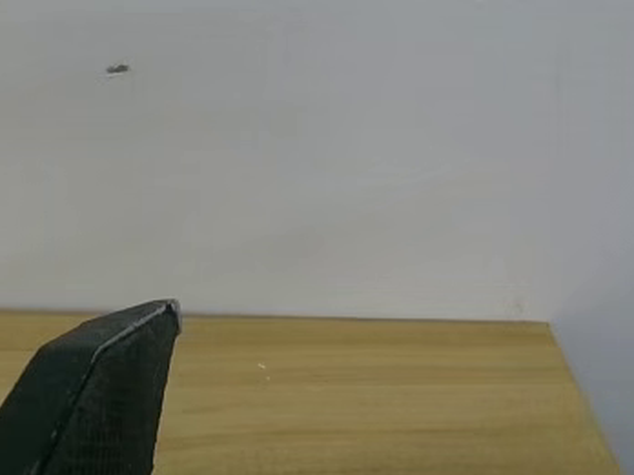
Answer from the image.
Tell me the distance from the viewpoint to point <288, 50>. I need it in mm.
Roughly 227 millimetres.
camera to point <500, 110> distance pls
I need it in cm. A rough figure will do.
I'd say 25 centimetres.
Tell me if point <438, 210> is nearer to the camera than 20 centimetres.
no
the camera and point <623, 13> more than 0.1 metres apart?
yes
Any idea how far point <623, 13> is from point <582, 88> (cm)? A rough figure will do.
Roughly 3 centimetres.
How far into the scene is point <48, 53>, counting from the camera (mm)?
Around 220 millimetres.
